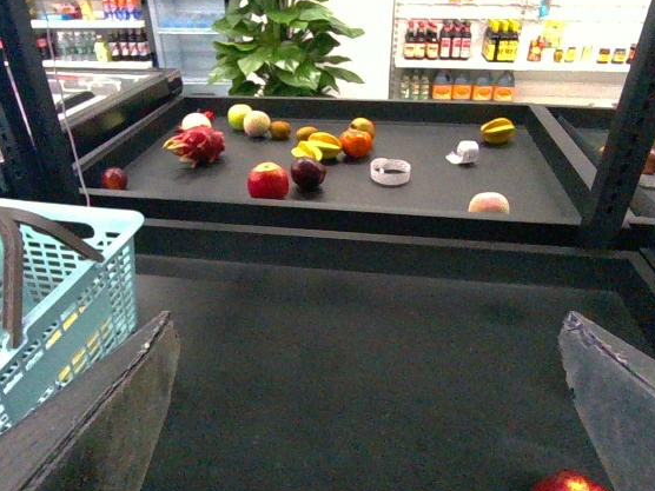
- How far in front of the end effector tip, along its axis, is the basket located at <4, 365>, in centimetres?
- Around 20.3 cm forward.
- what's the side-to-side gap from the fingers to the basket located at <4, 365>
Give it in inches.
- 11.0 in to the left, approximately.
